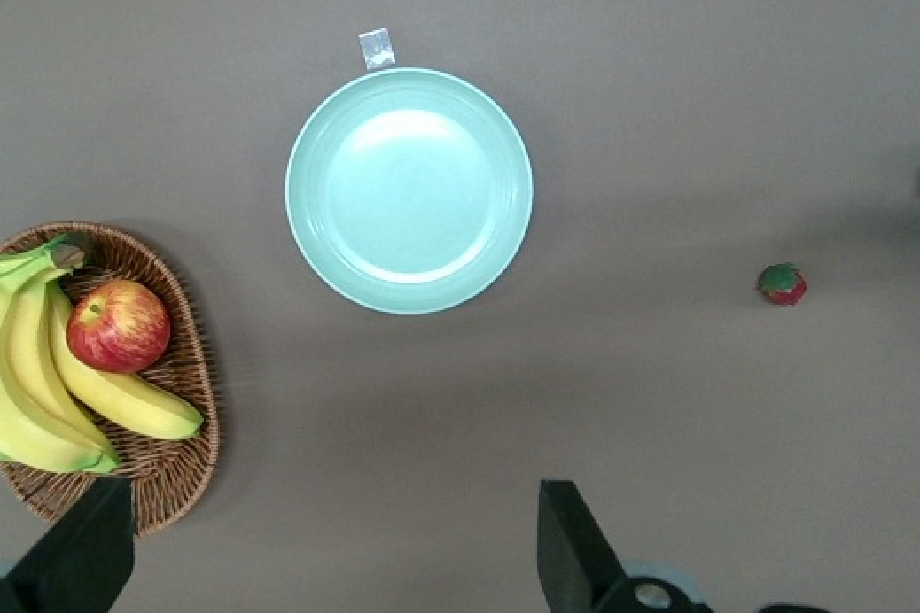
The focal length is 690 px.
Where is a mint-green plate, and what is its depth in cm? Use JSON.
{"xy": [408, 178], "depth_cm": 56.8}
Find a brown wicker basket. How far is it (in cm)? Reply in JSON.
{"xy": [169, 473], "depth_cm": 60.4}
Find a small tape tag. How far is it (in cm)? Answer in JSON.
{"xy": [373, 41], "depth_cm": 56.1}
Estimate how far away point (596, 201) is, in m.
0.563
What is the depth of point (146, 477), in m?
0.610
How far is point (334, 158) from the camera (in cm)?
56.9
